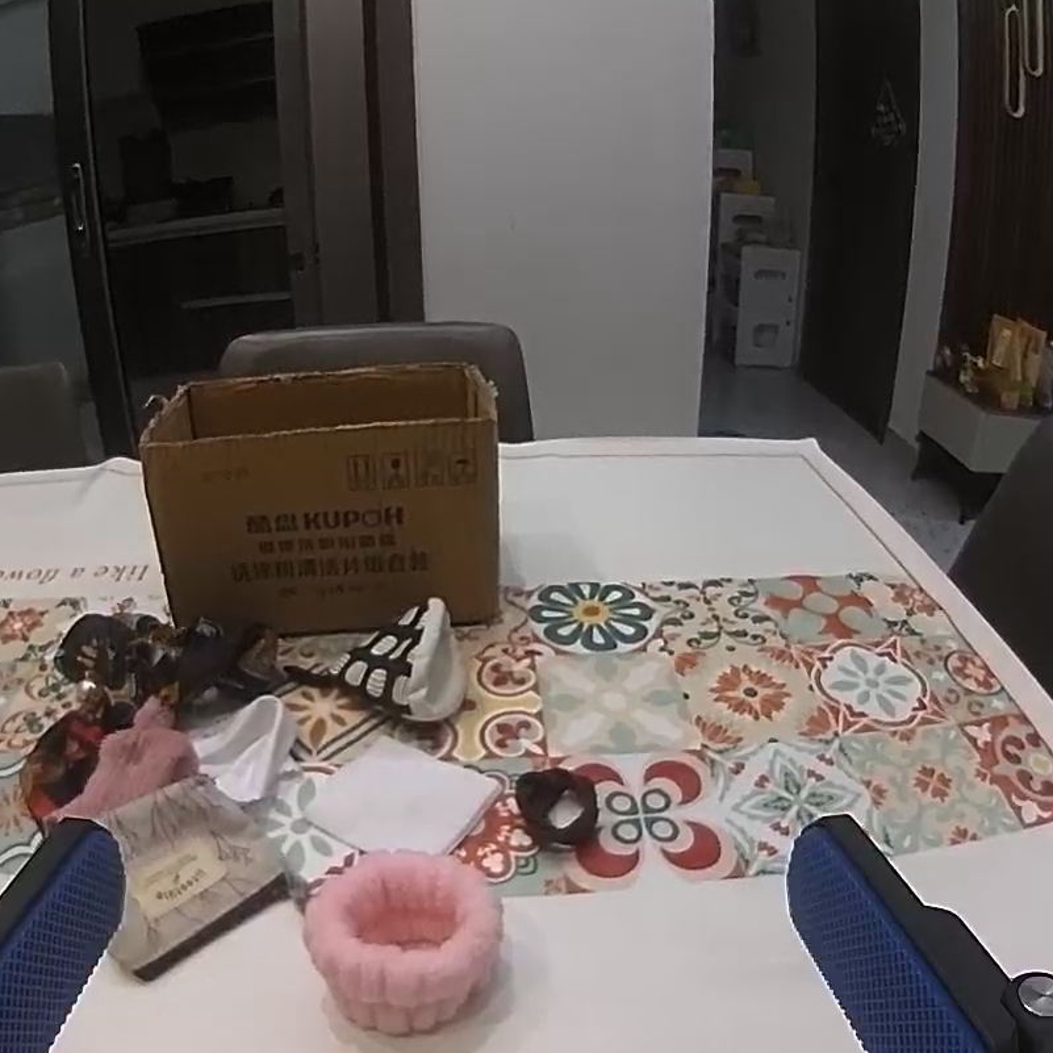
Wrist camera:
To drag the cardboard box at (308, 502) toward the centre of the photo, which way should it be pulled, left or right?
right
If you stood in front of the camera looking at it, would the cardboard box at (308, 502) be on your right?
yes
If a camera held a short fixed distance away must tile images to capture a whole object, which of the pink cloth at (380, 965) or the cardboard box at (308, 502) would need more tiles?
the cardboard box
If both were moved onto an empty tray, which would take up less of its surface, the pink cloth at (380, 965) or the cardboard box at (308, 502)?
the pink cloth
